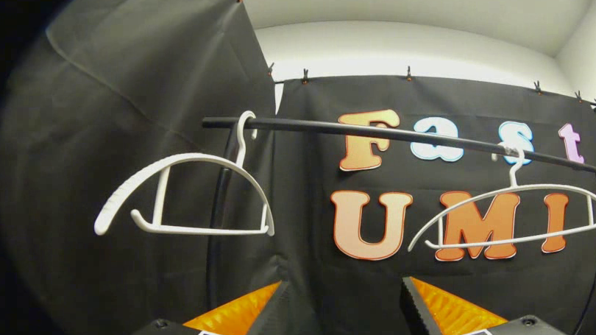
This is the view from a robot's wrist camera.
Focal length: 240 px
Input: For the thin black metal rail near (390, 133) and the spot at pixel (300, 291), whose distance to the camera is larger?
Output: the spot at pixel (300, 291)
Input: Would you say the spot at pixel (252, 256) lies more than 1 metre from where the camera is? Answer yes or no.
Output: no
